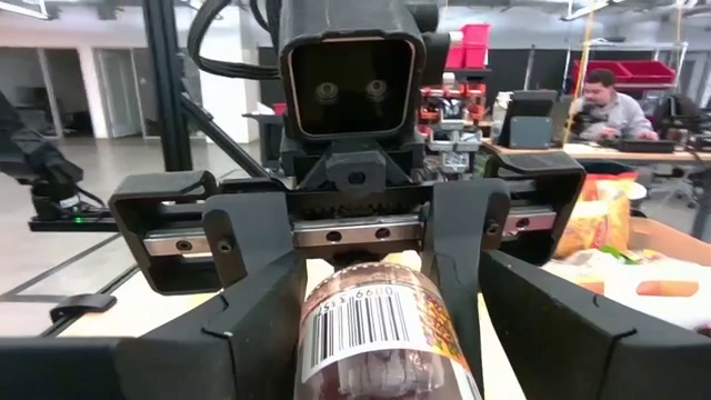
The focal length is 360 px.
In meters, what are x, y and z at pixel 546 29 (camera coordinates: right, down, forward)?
(2.125, -1.939, 4.020)

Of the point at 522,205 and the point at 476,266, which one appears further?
the point at 522,205

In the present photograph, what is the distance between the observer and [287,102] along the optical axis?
13.5 cm

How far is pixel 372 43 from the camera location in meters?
0.12

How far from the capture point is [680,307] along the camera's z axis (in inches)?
13.31

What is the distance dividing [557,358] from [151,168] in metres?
4.46

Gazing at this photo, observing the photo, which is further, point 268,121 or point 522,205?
point 268,121

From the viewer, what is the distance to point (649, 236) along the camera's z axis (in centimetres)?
49.4

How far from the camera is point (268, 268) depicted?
0.296ft

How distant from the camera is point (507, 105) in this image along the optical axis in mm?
2079

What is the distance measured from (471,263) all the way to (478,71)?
2108mm

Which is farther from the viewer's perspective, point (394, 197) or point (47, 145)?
point (47, 145)

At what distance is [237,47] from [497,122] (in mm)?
3203

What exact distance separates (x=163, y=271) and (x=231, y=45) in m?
4.54

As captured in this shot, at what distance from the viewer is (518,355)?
0.282ft

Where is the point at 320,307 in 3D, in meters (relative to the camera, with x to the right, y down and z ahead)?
(-0.009, 0.026, 0.089)

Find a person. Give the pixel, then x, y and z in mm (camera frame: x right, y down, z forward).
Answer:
(607, 95), at (1668, -712, 2383)

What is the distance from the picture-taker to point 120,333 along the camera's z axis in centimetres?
36.9
